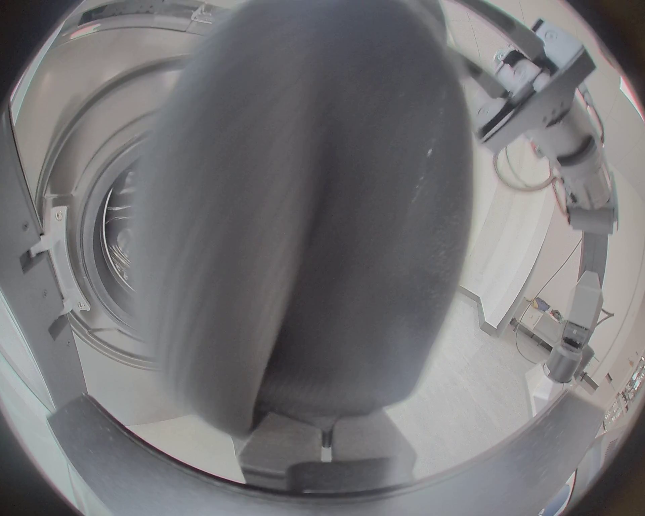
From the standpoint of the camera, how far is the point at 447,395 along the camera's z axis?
552mm

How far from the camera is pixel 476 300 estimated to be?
1.812 metres

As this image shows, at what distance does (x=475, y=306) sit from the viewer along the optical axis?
5.672ft

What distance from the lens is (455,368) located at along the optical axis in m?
0.725
